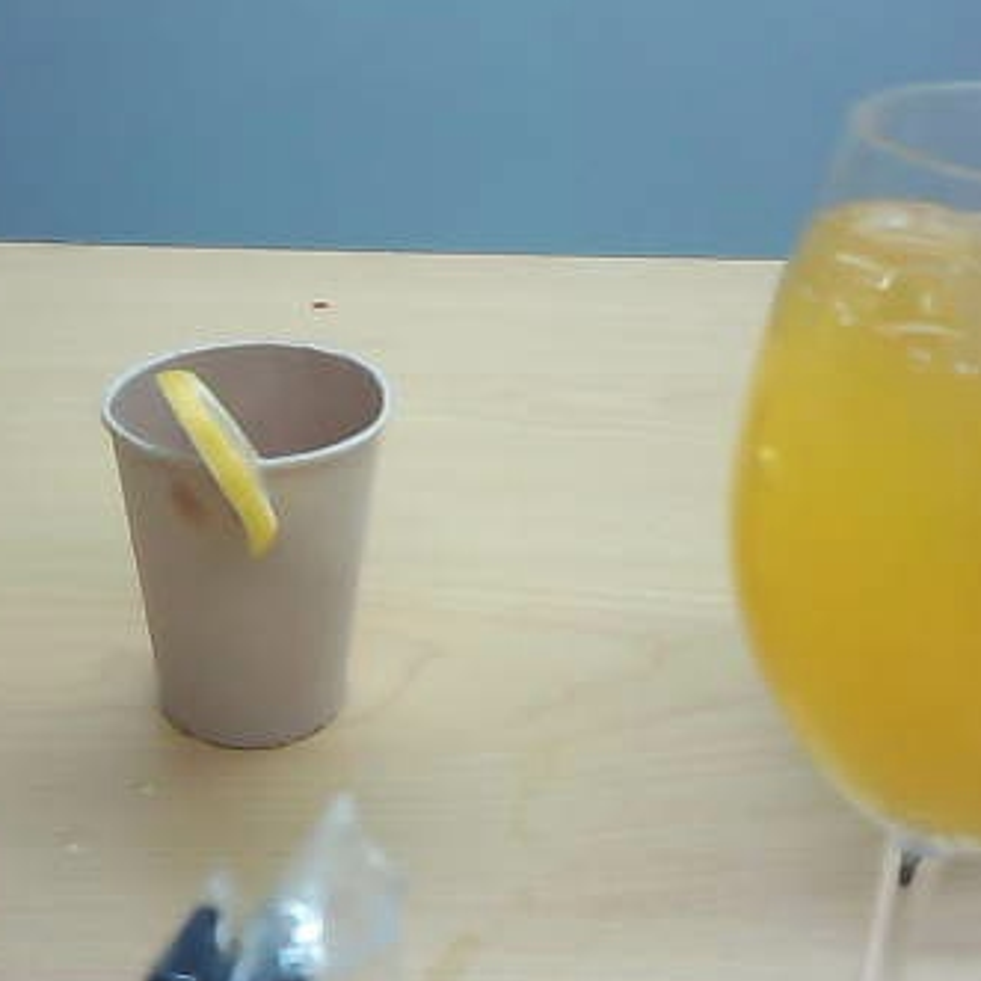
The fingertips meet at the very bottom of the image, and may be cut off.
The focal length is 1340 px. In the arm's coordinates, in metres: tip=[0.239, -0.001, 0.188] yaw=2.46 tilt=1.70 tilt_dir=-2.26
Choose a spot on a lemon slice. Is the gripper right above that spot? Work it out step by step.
Lemon slice: at (223, 451)
Where the gripper would land: below the image
Gap right in the image ≈ -0.021 m
Gap up in the image ≈ 0.191 m
Image right, in the arm's axes = (cos(yaw), sin(yaw)) = (cos(2.46), sin(2.46)) = (-0.777, 0.630)
Image up, in the arm's axes = (-sin(yaw), cos(yaw)) = (-0.630, -0.777)
Move = gap right × image right + gap up × image up = -0.021 × (-0.777, 0.630) + 0.191 × (-0.630, -0.777) = (-0.104, -0.162) m
Target = tip + move = (0.239, -0.001) + (-0.104, -0.162) = (0.135, -0.163) m
Length of the move = √((-0.104)² + (-0.162)²) = 0.193 m
Lined up (within 0.02 m)? 0.193 ≥ 0.02, so no
